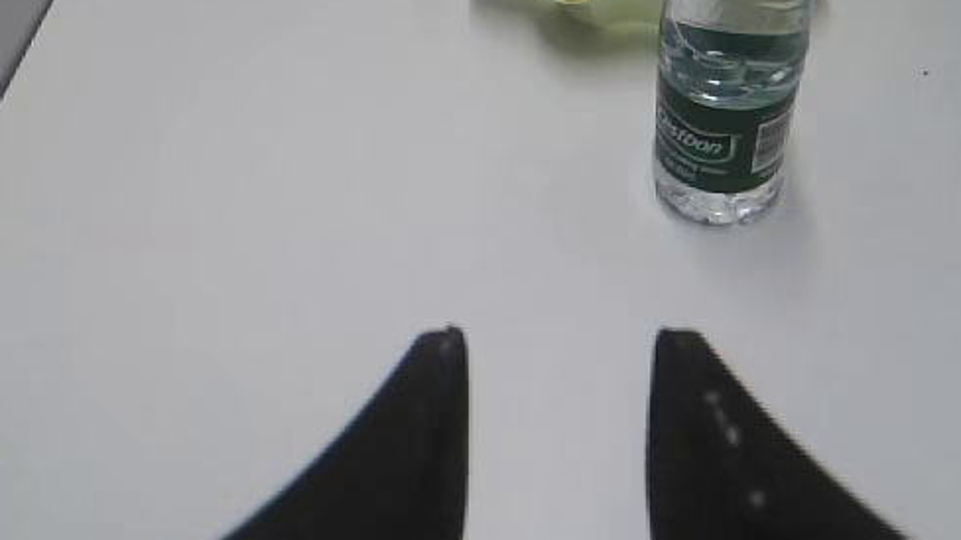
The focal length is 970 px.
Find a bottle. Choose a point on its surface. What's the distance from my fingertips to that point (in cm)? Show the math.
Where the fingertips would meet: at (556, 423), depth ≈ 12.0 cm
Bottle: at (737, 12), depth ≈ 35.2 cm
Ahead = object depth - fingertip depth = 35.2 - 12.0 = 23.2 cm
Right of the fingertips ≈ 7.1 cm
Down from the fingertips ≈ -8.0 cm
Total distance = sqrt(ahead^2 + right^2 + down^2) = sqrt(23.2^2 + 7.1^2 + (-8.0)^2) = 25.5 cm
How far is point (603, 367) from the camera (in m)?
0.392
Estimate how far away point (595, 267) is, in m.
0.426
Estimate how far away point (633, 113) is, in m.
0.489
